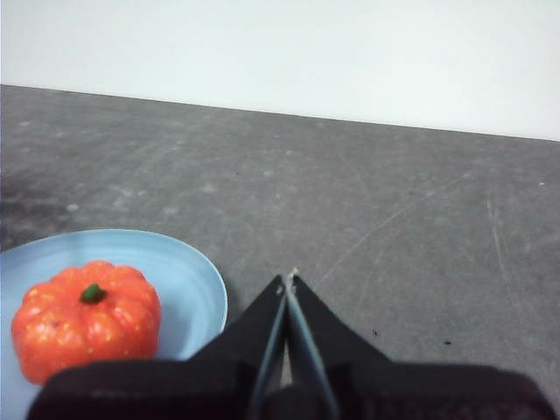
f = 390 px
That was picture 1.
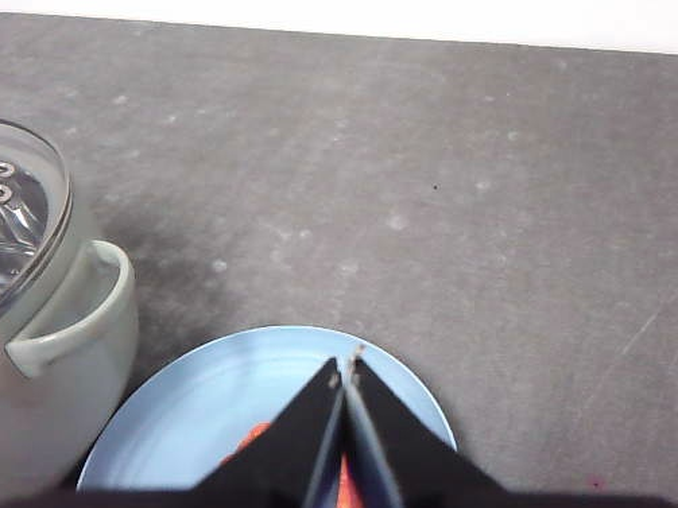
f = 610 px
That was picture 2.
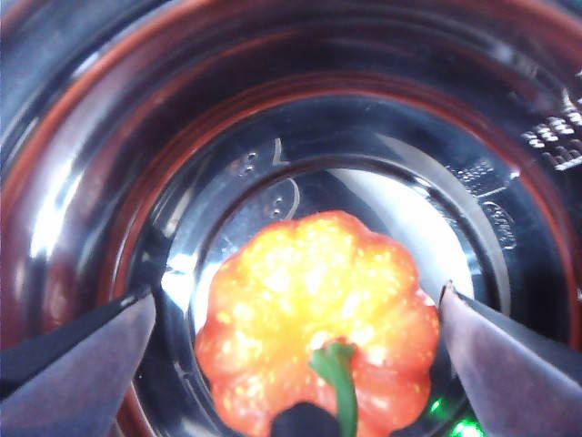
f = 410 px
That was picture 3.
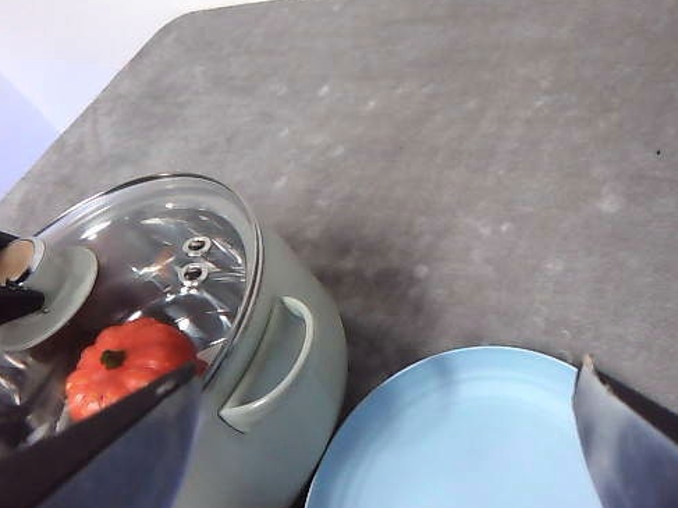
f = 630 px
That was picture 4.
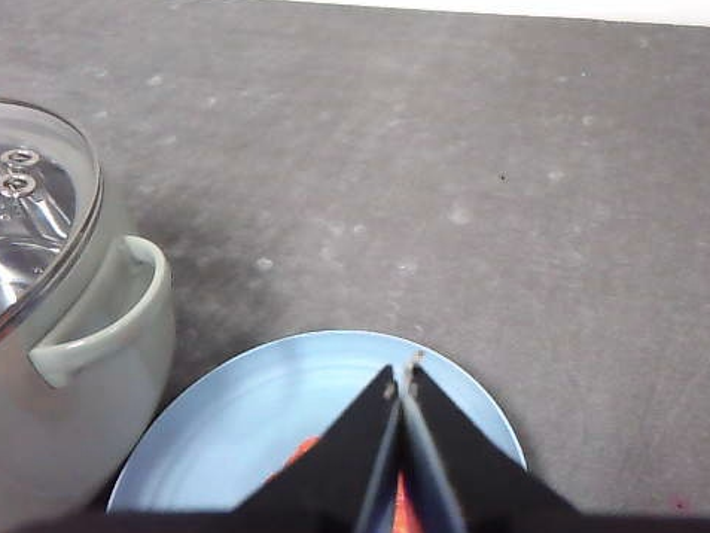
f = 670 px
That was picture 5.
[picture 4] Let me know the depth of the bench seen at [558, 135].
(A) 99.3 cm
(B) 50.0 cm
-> B
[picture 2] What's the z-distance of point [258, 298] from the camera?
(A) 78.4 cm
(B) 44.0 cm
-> B
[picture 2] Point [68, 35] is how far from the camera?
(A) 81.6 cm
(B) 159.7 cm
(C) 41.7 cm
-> A
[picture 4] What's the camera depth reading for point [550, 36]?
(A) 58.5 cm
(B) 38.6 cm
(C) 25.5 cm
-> A
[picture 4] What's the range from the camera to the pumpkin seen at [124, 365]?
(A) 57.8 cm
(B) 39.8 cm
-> B
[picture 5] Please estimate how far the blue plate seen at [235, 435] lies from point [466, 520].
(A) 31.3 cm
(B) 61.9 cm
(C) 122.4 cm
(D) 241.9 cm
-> A
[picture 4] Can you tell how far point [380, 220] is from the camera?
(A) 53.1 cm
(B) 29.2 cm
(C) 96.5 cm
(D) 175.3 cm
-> A
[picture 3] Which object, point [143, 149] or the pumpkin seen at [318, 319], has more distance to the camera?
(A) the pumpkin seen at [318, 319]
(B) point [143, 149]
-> B
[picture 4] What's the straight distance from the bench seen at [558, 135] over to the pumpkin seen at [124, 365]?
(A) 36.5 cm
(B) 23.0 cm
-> A
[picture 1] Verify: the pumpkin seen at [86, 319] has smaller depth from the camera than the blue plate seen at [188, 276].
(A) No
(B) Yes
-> B
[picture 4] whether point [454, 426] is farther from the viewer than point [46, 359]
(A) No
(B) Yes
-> A
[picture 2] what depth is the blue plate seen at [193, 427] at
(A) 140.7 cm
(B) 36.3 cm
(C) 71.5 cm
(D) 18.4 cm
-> B
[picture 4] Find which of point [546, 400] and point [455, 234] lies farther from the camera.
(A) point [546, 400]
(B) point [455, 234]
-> B
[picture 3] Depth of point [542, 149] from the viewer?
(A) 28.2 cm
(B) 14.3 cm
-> B
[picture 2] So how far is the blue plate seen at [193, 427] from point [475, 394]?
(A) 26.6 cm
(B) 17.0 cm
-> B
